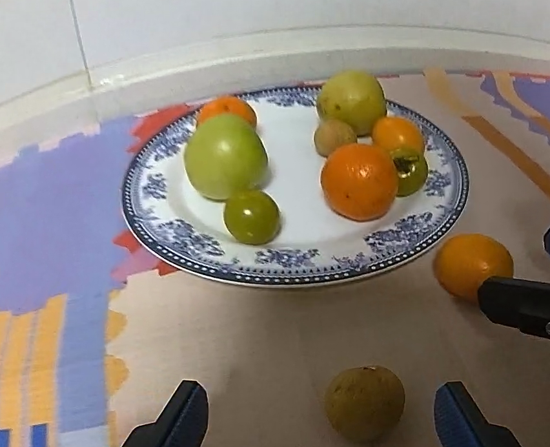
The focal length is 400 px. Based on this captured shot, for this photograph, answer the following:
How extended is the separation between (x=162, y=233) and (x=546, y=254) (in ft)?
0.688

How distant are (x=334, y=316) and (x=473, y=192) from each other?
0.132 meters

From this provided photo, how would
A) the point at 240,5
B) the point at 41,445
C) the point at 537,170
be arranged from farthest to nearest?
the point at 240,5, the point at 537,170, the point at 41,445

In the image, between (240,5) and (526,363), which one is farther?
(240,5)

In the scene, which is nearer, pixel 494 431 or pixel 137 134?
pixel 494 431

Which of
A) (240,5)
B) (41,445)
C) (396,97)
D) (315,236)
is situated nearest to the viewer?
(41,445)

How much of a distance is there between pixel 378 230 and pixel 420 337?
0.061 metres

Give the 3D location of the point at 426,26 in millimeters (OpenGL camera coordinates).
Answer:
(142, 201, -340)

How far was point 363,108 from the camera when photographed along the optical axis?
253mm

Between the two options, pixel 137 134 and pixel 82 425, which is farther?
pixel 137 134

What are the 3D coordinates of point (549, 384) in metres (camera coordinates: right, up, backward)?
(0.115, -0.065, -0.127)

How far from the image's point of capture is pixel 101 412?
139 millimetres

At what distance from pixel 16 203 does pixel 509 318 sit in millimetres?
324

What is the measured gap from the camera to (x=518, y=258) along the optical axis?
18.3cm

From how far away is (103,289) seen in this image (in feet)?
0.623

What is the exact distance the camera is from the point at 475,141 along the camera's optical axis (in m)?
0.276

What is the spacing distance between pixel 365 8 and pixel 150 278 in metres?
0.294

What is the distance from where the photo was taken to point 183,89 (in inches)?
12.73

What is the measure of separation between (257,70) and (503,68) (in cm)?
26.4

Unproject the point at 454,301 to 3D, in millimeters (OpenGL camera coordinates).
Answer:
(82, -34, -165)

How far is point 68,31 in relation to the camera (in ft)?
0.902

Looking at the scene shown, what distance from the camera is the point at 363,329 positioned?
0.159 metres

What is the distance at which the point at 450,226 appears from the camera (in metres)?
0.186
